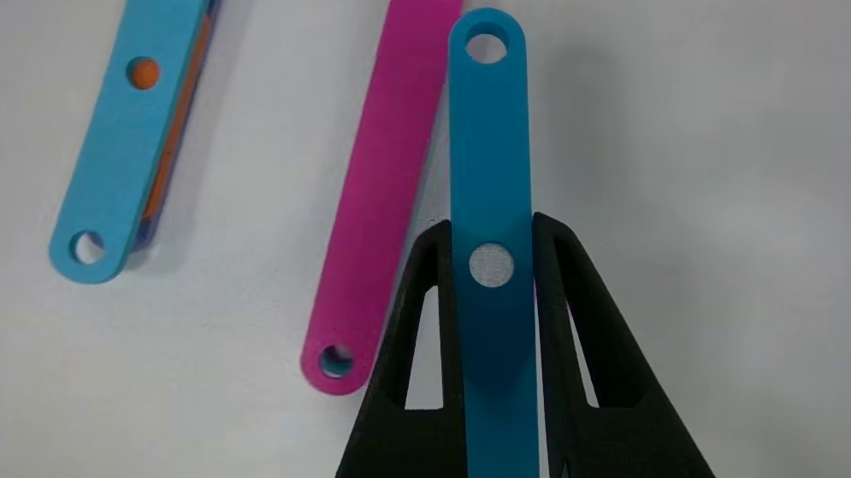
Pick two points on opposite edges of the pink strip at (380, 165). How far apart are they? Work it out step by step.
Physical size ≈ 2.0 cm
Edge pixels: (350, 158), (420, 176)
Apparent size = √((420 - 350)² + (176 - 158)²) = 72 px
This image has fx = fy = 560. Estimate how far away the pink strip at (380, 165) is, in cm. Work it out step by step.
Depth = focal length · physical size / apparent size = 560 · 2.0 / 72 = 15.6 cm
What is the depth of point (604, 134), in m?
0.166
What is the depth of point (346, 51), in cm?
16.5
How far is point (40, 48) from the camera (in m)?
0.163
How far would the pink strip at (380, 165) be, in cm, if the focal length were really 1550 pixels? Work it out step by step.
Depth = focal length · physical size / apparent size = 1550 · 2.0 / 72 = 43.1 cm
